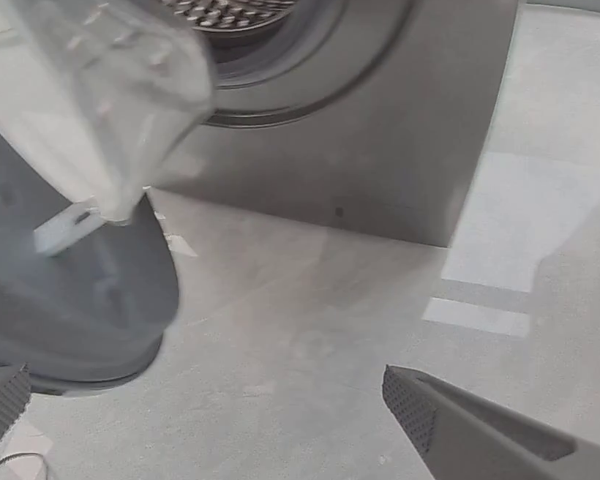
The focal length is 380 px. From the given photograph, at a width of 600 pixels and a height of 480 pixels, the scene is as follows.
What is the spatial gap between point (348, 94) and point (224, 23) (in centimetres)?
19.6

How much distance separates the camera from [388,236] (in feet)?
1.950

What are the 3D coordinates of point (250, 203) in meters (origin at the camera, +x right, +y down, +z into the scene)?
(-0.082, -0.061, 0.640)

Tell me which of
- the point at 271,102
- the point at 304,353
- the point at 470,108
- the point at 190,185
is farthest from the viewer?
the point at 190,185

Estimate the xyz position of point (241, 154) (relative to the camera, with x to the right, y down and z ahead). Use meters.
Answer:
(-0.078, -0.117, 0.512)

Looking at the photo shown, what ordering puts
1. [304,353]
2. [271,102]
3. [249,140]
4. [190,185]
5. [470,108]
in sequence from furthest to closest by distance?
1. [190,185]
2. [304,353]
3. [249,140]
4. [271,102]
5. [470,108]

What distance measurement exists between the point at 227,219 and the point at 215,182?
0.279 ft

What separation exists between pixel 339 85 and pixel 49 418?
2.205 ft

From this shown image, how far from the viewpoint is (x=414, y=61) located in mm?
305

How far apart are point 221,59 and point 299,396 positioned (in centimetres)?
44.4

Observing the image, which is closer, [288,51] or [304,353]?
[288,51]

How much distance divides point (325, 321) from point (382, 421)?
15.8 cm

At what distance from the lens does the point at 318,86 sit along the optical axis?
0.366 metres

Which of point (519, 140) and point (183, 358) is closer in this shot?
point (183, 358)

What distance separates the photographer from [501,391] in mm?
488

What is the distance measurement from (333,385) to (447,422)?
0.461 meters

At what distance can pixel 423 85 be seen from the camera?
324 mm

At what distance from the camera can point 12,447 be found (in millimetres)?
509

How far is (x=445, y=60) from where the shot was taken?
294mm

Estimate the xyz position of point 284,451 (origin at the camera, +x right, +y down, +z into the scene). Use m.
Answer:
(-0.009, 0.284, 0.491)

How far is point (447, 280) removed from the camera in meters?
0.569

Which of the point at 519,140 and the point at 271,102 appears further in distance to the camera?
the point at 519,140

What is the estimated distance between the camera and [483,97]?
0.318m
